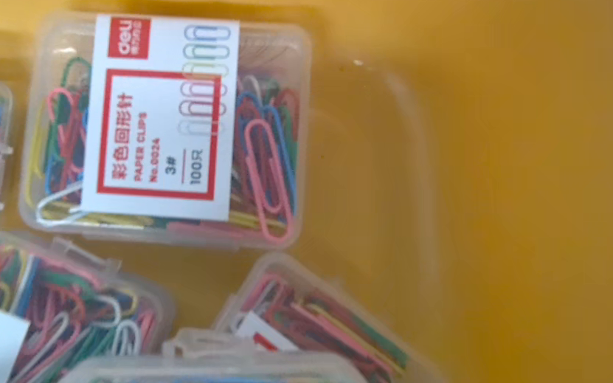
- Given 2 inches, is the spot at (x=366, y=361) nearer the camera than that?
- no
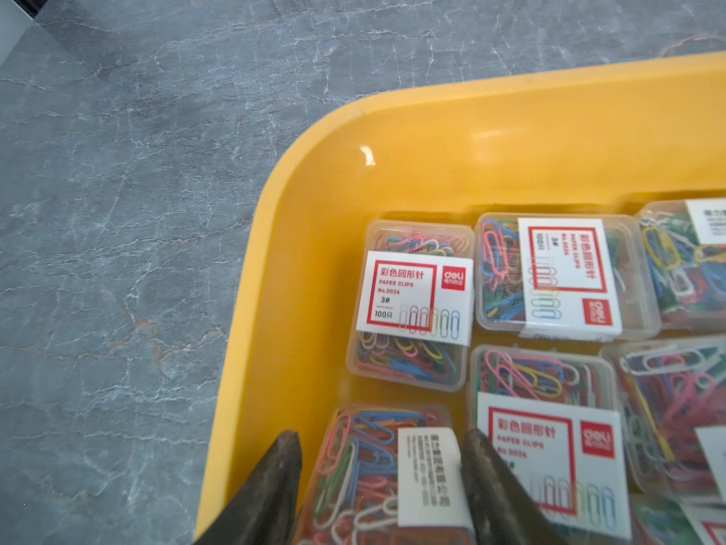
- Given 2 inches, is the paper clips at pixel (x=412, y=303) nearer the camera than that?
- no
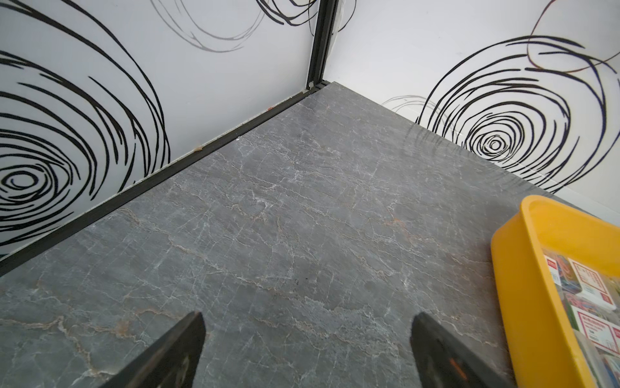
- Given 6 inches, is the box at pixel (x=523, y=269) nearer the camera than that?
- no
